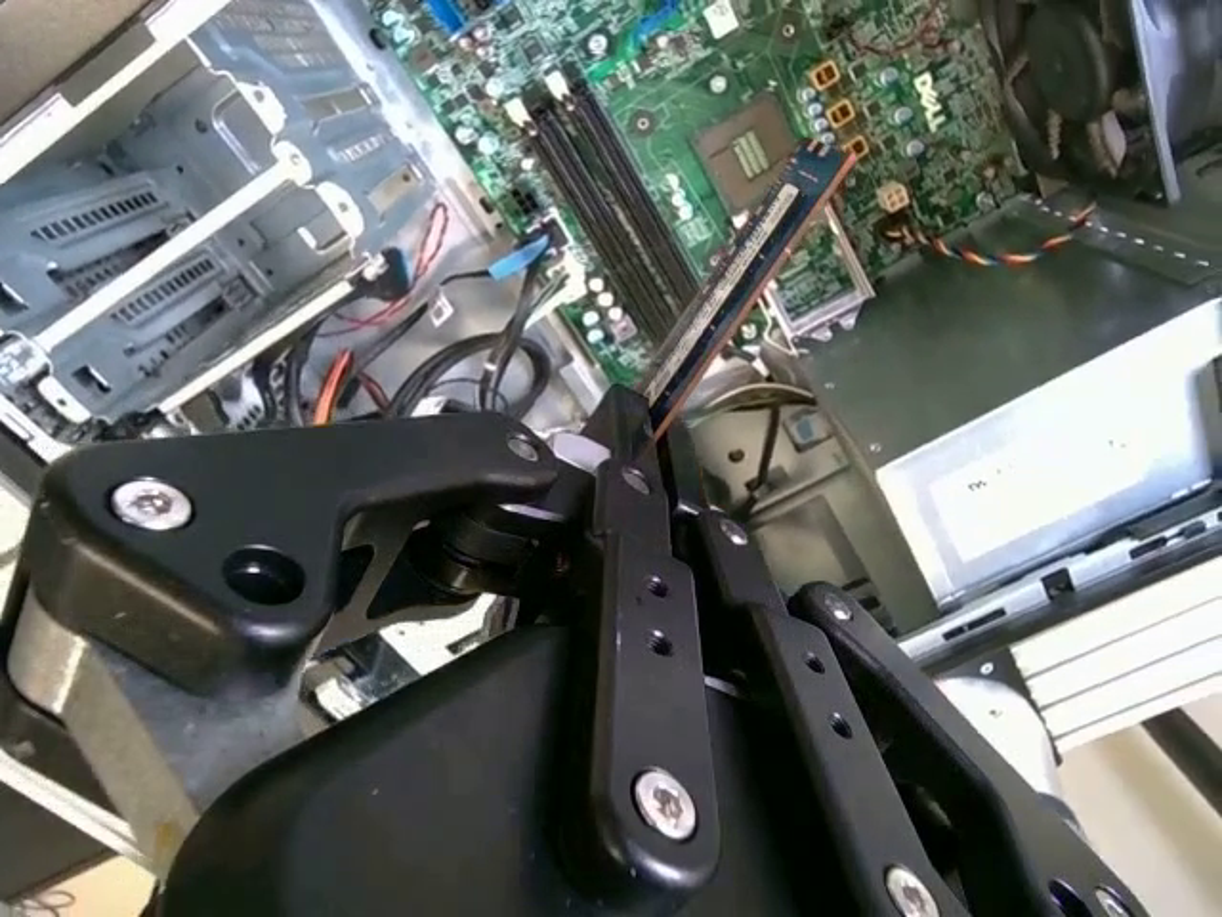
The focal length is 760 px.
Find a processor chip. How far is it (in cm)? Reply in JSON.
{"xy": [745, 151], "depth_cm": 36.1}
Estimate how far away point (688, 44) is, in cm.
33.8
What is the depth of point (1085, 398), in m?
0.274
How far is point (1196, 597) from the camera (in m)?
0.517
